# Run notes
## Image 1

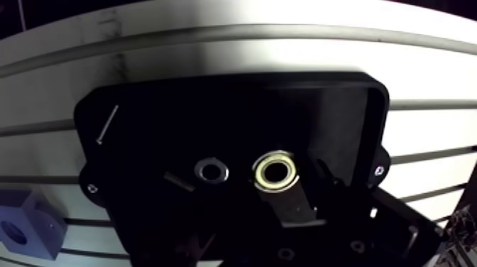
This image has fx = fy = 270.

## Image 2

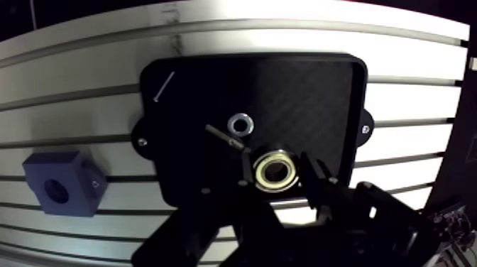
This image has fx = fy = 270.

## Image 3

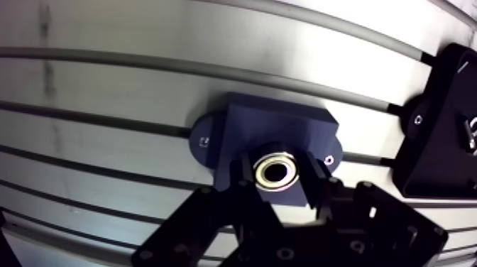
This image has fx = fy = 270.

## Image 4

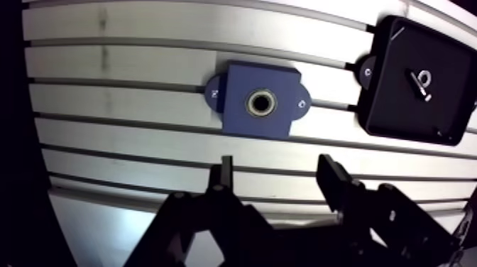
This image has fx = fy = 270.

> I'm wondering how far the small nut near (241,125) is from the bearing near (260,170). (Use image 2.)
77 mm
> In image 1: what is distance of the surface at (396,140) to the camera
186 mm
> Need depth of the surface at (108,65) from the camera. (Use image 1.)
155 mm
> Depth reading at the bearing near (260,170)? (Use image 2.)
183 mm
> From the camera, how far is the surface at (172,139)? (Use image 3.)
204 mm
